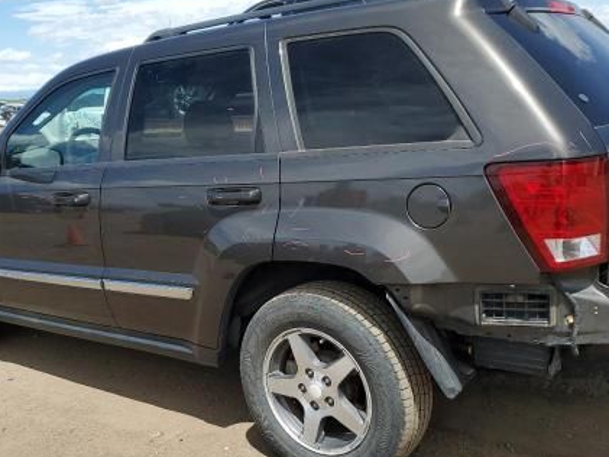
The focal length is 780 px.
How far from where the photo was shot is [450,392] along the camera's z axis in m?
2.86

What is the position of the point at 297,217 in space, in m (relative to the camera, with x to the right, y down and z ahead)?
(-0.03, -0.04, 3.08)

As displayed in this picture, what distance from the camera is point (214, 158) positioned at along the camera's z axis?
134 inches

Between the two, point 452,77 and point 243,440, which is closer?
point 452,77

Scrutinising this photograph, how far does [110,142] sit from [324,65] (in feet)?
4.14

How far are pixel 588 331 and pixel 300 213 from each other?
1.14m

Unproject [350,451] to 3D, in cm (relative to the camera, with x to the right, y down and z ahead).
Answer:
(19, 90, 312)

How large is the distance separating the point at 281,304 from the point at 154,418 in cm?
121

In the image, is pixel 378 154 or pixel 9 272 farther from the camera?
pixel 9 272

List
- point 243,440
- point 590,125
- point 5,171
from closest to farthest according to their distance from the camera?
1. point 590,125
2. point 243,440
3. point 5,171

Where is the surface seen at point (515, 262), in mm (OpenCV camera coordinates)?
(724, 117, 2694)

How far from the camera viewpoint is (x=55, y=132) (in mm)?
4206

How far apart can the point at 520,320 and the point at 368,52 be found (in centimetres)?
117

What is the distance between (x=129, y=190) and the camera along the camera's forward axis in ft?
12.0

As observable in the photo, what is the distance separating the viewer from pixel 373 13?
3.06m

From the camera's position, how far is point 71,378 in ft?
15.0

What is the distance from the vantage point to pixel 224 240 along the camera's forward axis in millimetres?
3282

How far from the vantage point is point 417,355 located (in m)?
3.04

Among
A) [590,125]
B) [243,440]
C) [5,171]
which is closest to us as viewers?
[590,125]

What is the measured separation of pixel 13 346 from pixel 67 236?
5.13ft

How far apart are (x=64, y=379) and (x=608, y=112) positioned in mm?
3290

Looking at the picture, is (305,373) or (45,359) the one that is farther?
(45,359)

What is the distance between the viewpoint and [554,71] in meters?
2.89
